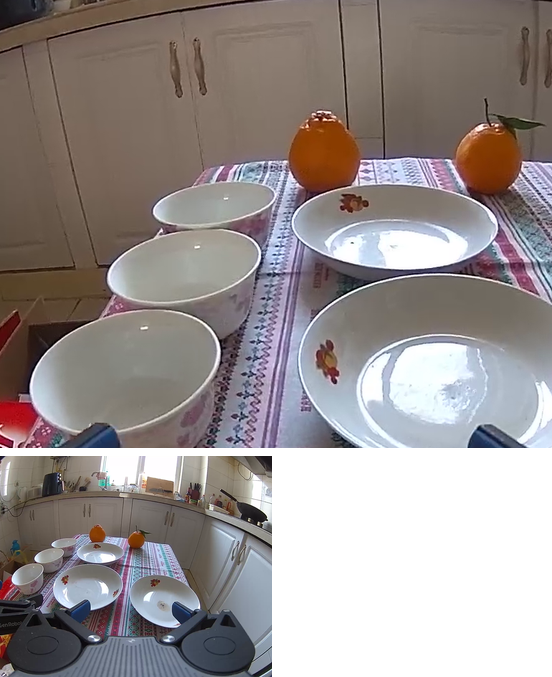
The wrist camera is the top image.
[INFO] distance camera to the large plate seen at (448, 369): 0.314 metres
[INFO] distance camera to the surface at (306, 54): 1.217 metres
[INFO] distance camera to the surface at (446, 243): 0.465 metres
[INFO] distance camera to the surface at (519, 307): 0.333 metres
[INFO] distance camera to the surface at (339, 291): 0.425 metres
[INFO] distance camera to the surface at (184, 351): 0.305 metres
